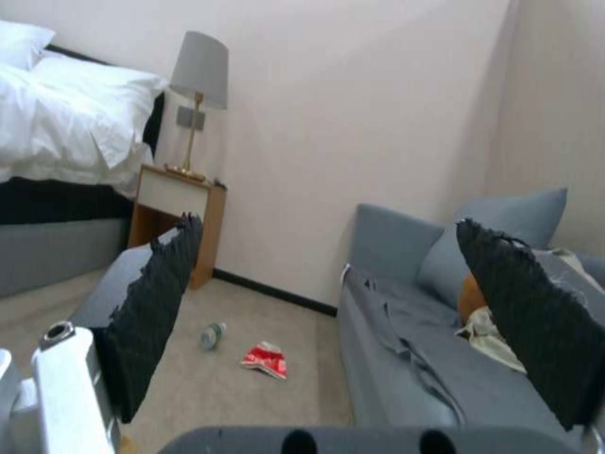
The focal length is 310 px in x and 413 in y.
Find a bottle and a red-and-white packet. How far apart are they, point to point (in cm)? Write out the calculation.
Bottle: pixel (213, 333), depth ≈ 116.4 cm
Red-and-white packet: pixel (265, 358), depth ≈ 116.7 cm
Difference across the image ≈ 21.1 cm
Depth difference = 116.7 − 116.4 = 0.3 cm
Distance = √(difference across the image² + depth difference²) = √(21.1² + 0.3²) = 21.1 cm
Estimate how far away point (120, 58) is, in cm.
200.5
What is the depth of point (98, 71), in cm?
180.8
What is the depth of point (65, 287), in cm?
125.2
